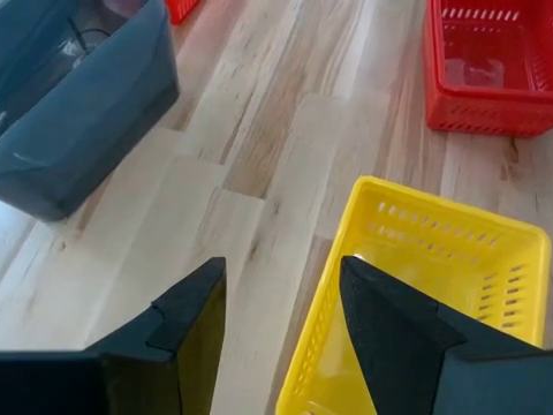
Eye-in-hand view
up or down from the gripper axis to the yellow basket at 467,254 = down
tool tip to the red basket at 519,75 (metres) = 0.35
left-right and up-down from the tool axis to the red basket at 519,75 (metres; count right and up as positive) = +0.23, +0.06
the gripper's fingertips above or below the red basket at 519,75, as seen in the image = below
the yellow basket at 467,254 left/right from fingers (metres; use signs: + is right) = +0.13
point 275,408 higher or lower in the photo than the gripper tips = lower
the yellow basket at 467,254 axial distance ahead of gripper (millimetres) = 130
